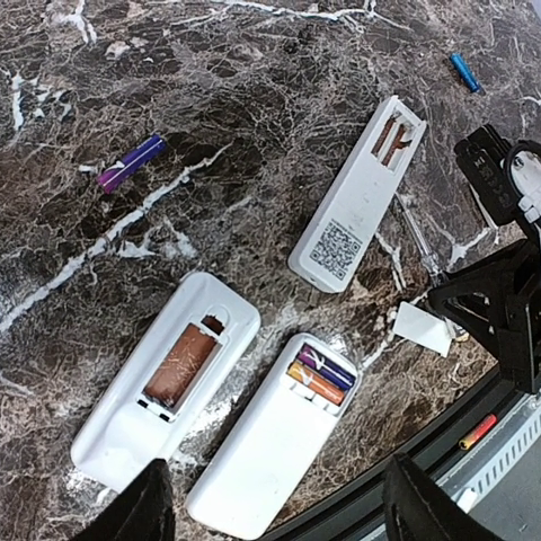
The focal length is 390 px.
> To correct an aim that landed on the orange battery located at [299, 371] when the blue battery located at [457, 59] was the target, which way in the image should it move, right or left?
right
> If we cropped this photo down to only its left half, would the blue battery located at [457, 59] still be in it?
no
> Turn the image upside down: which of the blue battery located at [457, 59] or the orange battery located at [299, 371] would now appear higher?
the orange battery
